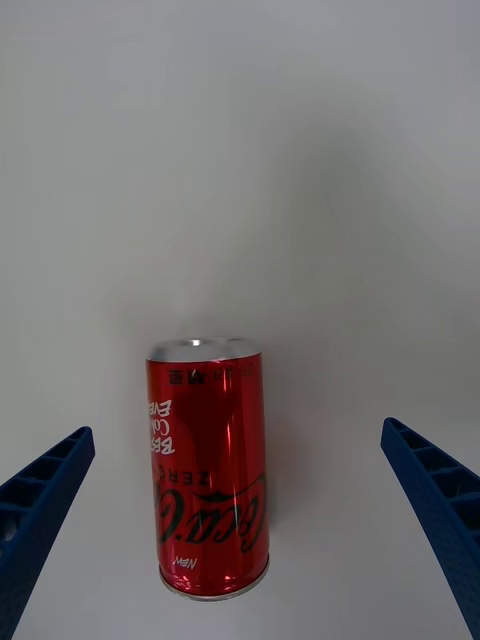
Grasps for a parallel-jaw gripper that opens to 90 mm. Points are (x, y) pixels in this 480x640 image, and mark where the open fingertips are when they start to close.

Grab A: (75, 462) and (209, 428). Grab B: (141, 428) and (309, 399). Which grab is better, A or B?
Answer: B

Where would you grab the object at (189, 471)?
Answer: [[146, 408], [307, 476]]

